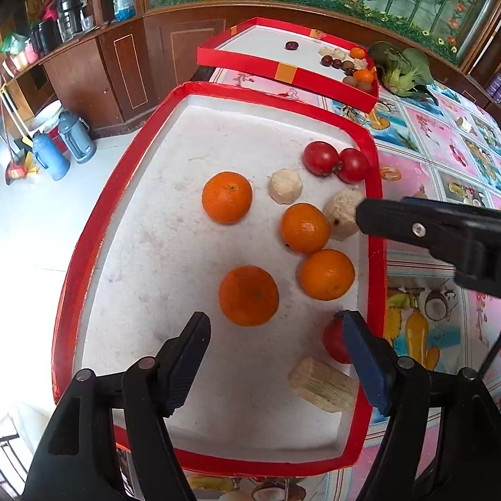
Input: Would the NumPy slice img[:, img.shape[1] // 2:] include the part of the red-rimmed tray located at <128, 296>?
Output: no
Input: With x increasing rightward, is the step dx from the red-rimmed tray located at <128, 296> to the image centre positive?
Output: yes
